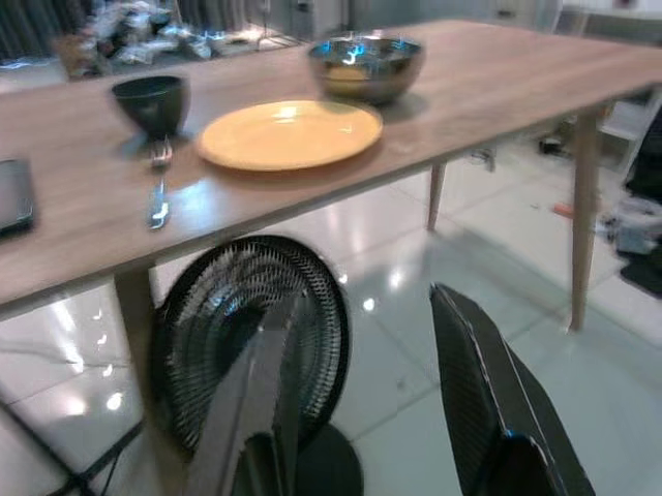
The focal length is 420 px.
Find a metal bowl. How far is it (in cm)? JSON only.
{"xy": [365, 64], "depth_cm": 51.5}
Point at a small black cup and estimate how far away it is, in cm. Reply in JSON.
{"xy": [151, 102], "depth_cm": 45.6}
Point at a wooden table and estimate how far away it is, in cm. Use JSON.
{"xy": [465, 94], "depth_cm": 58.4}
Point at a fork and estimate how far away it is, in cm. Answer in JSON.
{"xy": [157, 195], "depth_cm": 38.8}
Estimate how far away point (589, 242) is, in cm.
90.0
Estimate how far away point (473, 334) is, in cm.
8.1
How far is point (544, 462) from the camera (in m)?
0.061
